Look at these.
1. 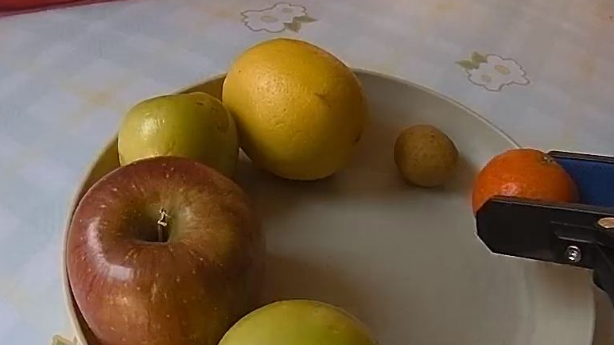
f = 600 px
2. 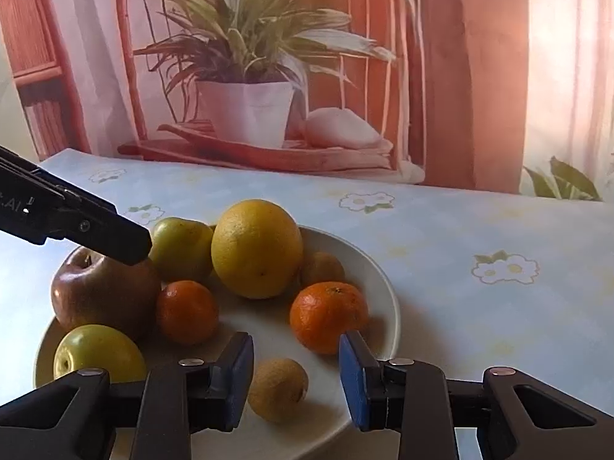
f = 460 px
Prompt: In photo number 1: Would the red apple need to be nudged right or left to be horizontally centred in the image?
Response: right

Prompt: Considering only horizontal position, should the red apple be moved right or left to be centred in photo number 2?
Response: right

